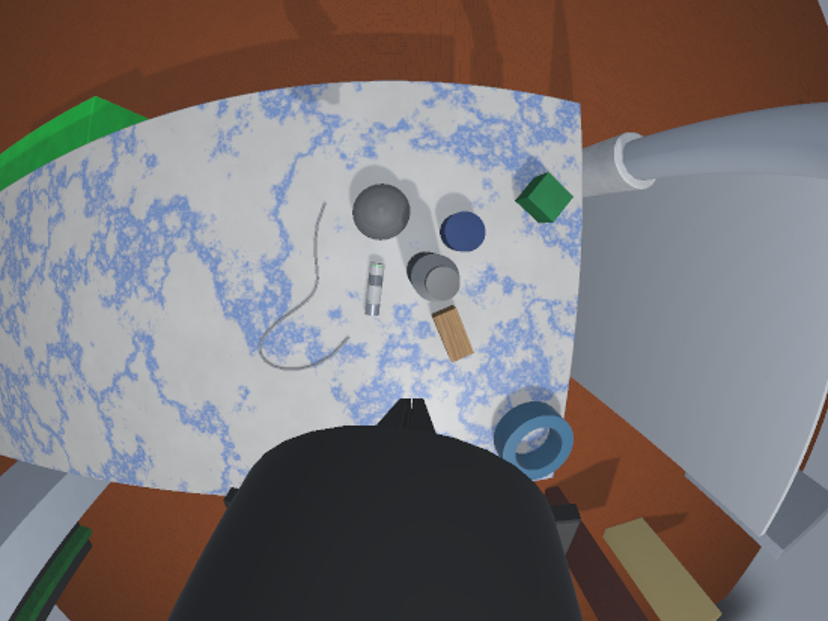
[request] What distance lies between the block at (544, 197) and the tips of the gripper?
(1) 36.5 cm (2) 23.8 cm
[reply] (1)
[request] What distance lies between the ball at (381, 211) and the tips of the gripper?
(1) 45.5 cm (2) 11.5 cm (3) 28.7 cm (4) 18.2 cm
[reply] (3)
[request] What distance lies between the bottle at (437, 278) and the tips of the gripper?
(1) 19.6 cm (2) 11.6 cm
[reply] (1)
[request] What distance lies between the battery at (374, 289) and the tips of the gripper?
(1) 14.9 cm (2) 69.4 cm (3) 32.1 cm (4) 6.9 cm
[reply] (3)
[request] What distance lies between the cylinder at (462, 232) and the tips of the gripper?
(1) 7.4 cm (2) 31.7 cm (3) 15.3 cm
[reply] (2)
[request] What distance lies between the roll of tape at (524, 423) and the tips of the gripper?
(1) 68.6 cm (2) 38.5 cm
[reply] (2)
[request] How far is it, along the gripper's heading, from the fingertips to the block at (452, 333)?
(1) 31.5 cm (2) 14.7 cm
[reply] (1)
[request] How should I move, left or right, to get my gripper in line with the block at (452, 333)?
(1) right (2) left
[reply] (1)
